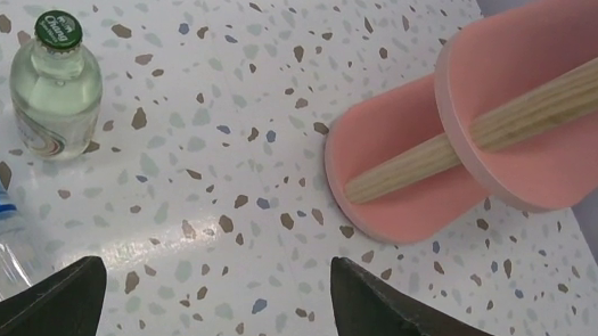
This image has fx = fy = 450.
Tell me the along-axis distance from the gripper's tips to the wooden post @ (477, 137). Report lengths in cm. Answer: 17.6 cm.
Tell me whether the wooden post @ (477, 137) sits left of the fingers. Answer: No.
